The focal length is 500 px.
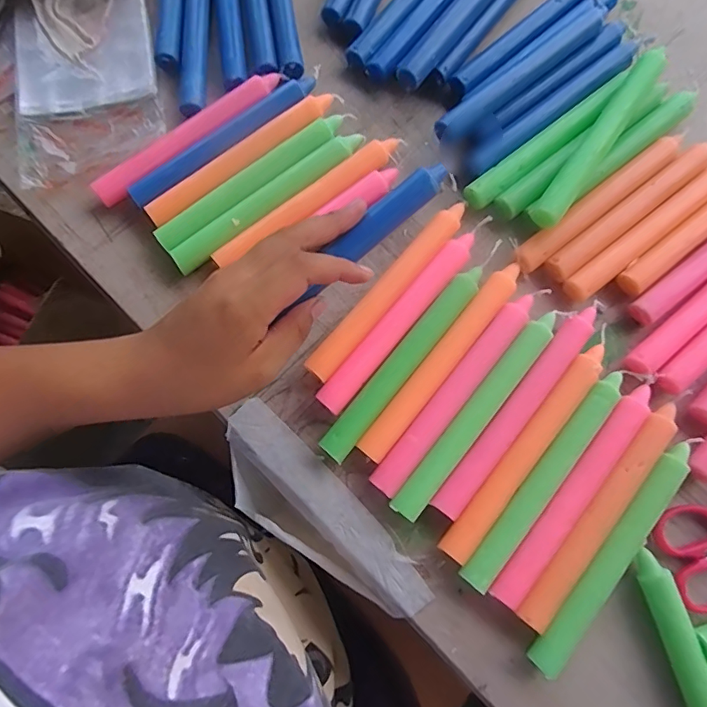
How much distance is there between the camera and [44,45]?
385 millimetres

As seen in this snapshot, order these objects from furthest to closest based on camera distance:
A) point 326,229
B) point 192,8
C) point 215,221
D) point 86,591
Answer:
point 192,8 → point 215,221 → point 326,229 → point 86,591

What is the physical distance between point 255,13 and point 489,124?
20.5cm

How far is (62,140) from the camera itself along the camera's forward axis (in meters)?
0.374

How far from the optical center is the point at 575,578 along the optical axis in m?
0.303

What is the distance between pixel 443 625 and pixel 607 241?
0.282 meters

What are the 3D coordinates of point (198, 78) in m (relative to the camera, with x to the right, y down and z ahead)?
(-0.117, -0.208, 0.375)

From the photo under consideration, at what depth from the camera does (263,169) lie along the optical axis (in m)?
0.360

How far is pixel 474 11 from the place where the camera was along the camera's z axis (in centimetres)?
37.5

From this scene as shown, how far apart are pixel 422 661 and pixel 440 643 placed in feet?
0.744

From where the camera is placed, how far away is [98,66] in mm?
385

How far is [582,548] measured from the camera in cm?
30.7

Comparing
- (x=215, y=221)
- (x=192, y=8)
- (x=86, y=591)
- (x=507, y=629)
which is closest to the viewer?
(x=86, y=591)

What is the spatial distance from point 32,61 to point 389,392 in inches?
14.44

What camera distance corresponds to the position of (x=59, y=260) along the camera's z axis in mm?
987

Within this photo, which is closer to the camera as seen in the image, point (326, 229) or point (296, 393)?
point (326, 229)

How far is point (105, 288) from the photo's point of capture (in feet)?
1.169

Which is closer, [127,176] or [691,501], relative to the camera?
[691,501]

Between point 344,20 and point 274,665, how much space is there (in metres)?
0.449

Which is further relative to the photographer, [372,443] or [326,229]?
[372,443]

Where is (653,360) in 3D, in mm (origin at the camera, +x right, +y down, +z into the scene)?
(199, 4, 330)

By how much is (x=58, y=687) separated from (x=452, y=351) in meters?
0.262

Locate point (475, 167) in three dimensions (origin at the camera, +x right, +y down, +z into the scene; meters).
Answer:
(0.091, -0.138, 0.367)
